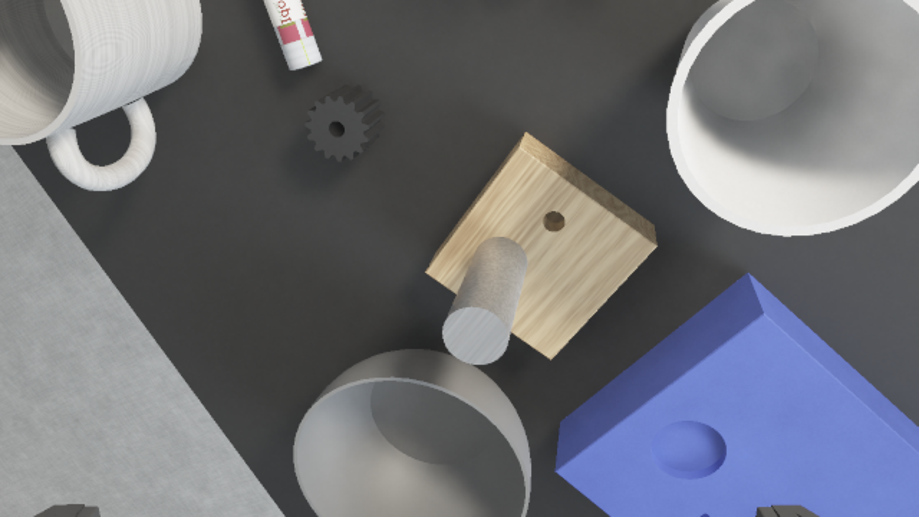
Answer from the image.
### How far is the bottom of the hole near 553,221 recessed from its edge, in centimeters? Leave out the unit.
1.1

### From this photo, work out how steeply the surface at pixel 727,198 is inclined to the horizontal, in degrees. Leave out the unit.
82

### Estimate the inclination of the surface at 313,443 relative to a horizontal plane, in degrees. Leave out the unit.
81

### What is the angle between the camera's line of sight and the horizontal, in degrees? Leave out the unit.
63

